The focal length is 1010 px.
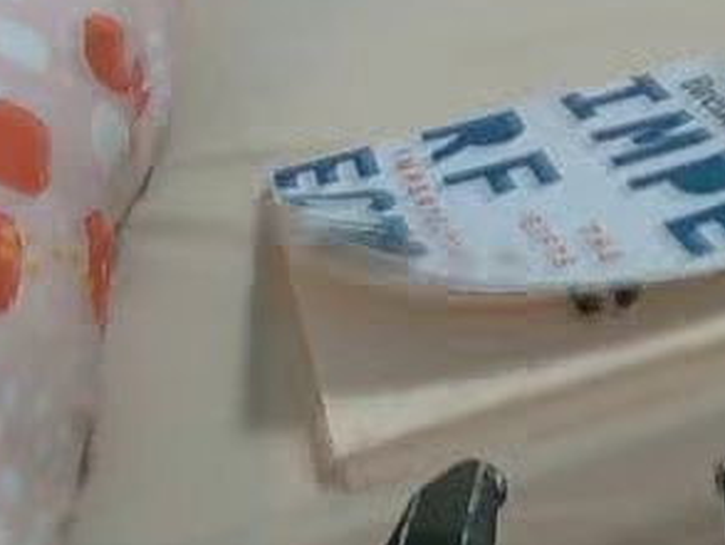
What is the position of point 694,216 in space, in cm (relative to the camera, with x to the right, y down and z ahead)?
(11.2, -1.9, 33.3)

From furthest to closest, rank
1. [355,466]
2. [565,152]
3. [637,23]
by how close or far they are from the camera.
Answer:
[637,23], [565,152], [355,466]

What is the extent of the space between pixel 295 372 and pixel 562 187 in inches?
4.56

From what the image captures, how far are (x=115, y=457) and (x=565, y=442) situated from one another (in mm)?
148

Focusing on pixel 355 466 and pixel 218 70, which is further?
pixel 218 70

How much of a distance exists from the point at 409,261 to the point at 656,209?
88mm

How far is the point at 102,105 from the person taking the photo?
373 mm

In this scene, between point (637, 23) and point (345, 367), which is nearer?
point (345, 367)

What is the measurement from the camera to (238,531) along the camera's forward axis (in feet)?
1.064

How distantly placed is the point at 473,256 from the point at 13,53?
16.0 cm

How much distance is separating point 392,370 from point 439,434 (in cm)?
3.0

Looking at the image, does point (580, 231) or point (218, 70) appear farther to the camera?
point (218, 70)

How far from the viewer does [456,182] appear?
383 millimetres

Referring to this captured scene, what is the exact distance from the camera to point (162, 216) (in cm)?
42.1

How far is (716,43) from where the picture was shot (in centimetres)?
43.7

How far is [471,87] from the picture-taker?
1.452ft

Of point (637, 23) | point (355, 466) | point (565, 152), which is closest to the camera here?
point (355, 466)

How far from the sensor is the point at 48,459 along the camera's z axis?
0.283 metres

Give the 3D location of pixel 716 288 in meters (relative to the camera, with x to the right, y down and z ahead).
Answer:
(0.122, 0.005, 0.339)

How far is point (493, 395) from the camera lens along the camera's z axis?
0.334 metres

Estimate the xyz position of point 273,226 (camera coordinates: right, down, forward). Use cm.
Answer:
(-3.3, -1.7, 40.7)

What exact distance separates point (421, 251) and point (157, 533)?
0.122m

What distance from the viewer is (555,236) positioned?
0.337 metres
